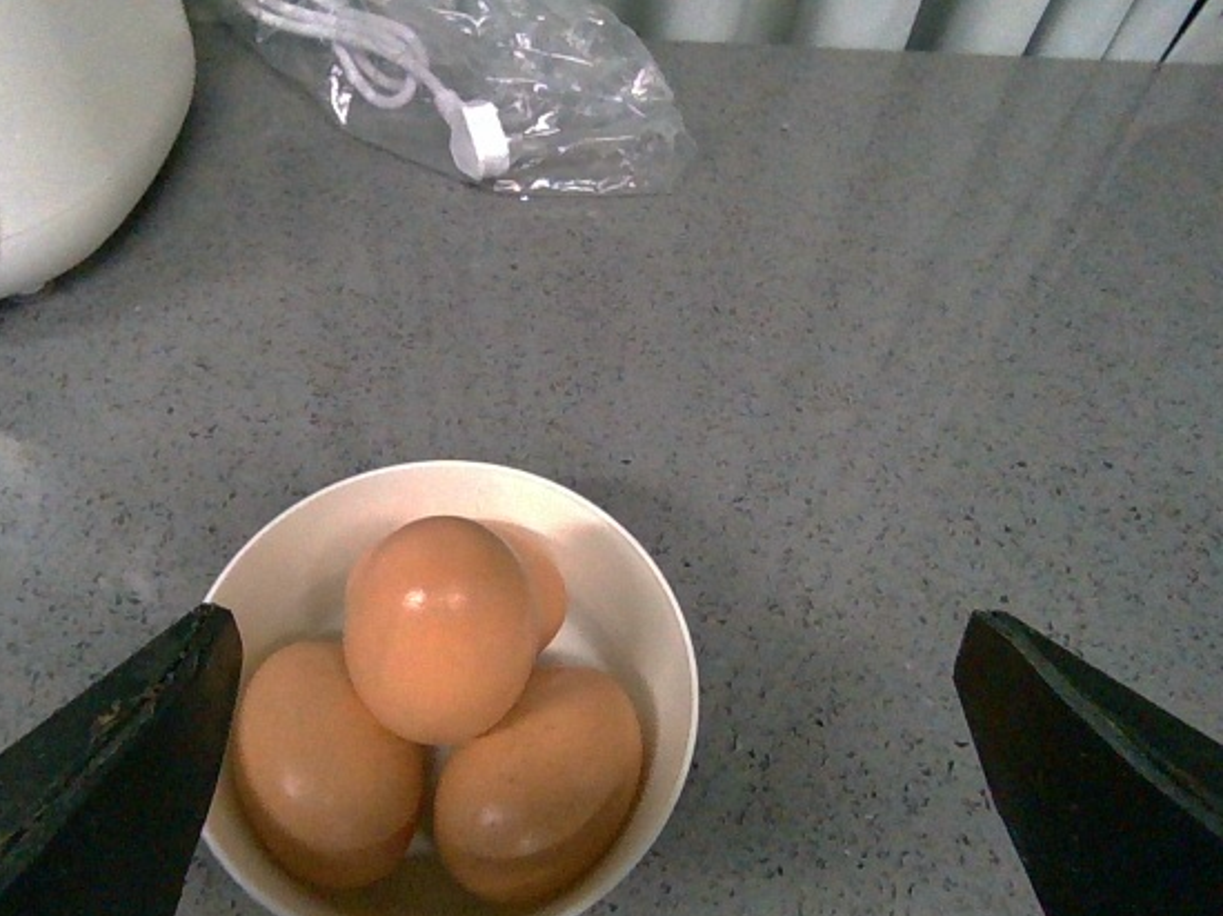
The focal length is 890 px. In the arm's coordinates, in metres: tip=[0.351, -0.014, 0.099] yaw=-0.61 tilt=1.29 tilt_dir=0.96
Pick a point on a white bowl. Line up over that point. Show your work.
White bowl: at (281, 590)
Where the gripper would land: (556, 900)
Gap right in the picture ≈ -0.067 m
Gap up in the picture ≈ 0.074 m
Picture right, in the arm's axes = (cos(yaw), sin(yaw)) = (cos(-0.61), sin(-0.61)) = (0.820, -0.573)
Picture up, in the arm's axes = (-sin(yaw), cos(yaw)) = (0.573, 0.820)
Move = gap right × picture right + gap up × picture up = -0.067 × (0.820, -0.573) + 0.074 × (0.573, 0.820) = (-0.013, 0.099) m
Target = tip + move = (0.351, -0.014) + (-0.013, 0.099) = (0.338, 0.085) m
Length of the move = √((-0.013)² + 0.099²) = 0.100 m
Lined up before moving (within 0.02 m)? 0.100 ≥ 0.02, so no
